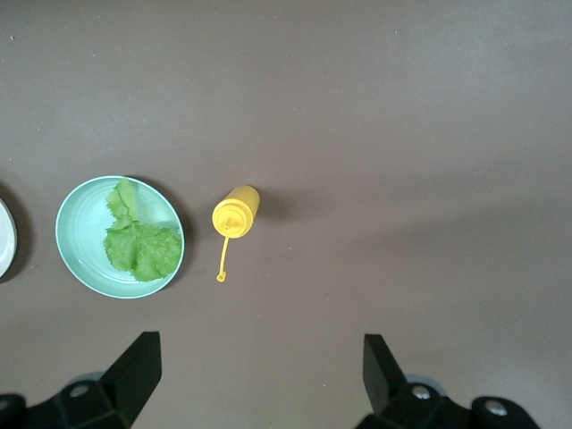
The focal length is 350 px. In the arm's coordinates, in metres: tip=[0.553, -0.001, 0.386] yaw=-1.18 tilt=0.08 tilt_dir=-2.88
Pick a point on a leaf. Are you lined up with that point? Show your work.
Leaf: pixel (138, 247)
Where the gripper would land: (281, 205)
Gap right in the picture ≈ -0.226 m
Gap up in the picture ≈ -0.064 m
Picture right, in the arm's axes = (cos(yaw), sin(yaw)) = (cos(-1.18), sin(-1.18)) = (0.381, -0.925)
Picture up, in the arm's axes = (-sin(yaw), cos(yaw)) = (0.925, 0.381)
Move = gap right × picture right + gap up × picture up = -0.226 × (0.381, -0.925) + (-0.064) × (0.925, 0.381) = (-0.145, 0.185) m
Goal = tip + move = (0.553, -0.001) + (-0.145, 0.185) = (0.408, 0.184) m
Distance to move = √((-0.145)² + 0.185²) = 0.235 m
Lined up (within 0.02 m)? 0.235 ≥ 0.02, so no
